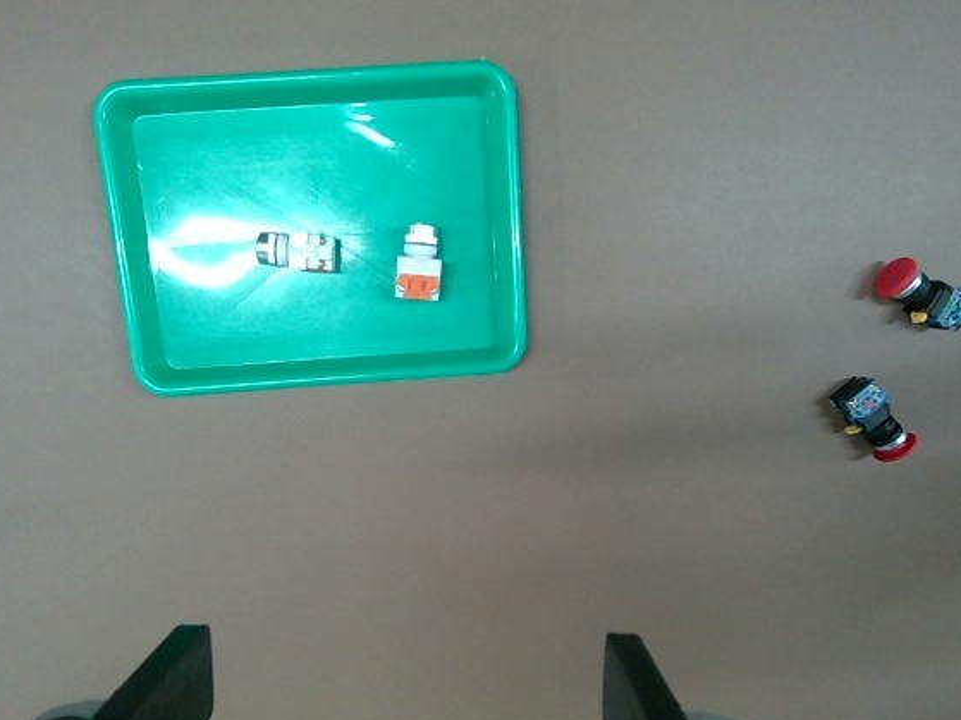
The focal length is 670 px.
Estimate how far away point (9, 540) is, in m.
0.607
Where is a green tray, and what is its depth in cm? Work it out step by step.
Position in the image: (355, 155)
Edges: (113, 239), (520, 217)
Apparent size = √((520 - 113)² + (239 - 217)²) = 408 px
Actual size ≈ 33.7 cm
Depth = focal length · actual size / apparent size = 670 · 33.7 / 408 = 55.3 cm
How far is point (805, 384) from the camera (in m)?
0.623
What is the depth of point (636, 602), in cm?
65.5
